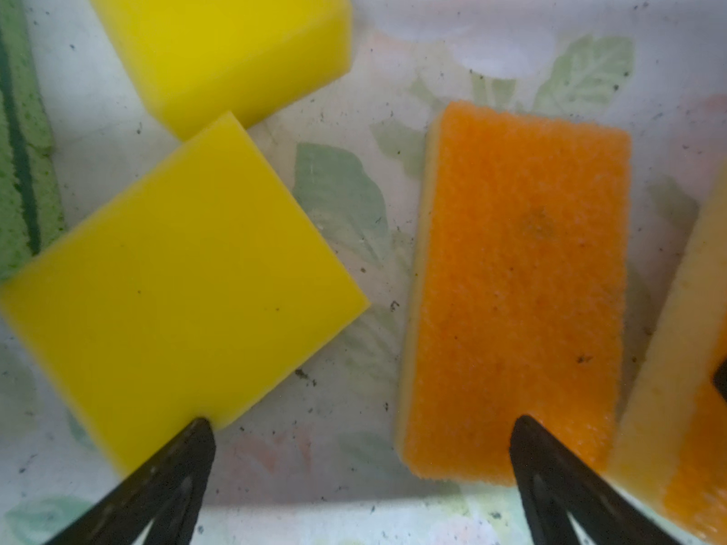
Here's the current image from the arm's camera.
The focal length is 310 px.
What's the range from the camera to the flat orange sponge at (519, 292), in mm? Reply in plain English.

The image puts the flat orange sponge at (519, 292) at a depth of 101 mm.

What is the direct line distance between point (456, 223) and the flat orange sponge at (519, 292), in mm? Reply in plain English.

distance from point (456, 223) to the flat orange sponge at (519, 292) is roughly 30 mm

need distance point (416, 53) to point (643, 157)
I need it in mm. Reply in plain English.

The real-world distance between point (416, 53) and point (643, 157) is approximately 104 mm.

